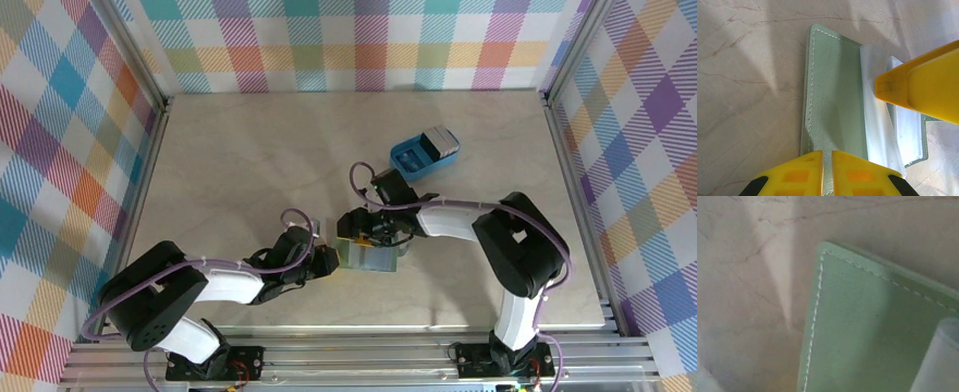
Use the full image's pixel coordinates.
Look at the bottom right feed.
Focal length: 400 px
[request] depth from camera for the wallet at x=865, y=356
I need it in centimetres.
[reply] 12.1 cm
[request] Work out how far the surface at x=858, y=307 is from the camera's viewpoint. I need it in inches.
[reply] 4.7 in
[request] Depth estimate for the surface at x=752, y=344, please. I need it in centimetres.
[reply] 16.3 cm
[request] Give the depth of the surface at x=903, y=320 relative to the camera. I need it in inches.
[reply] 4.3 in
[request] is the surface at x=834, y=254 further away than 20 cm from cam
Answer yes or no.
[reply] No
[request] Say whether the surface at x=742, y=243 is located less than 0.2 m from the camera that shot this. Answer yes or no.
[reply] Yes
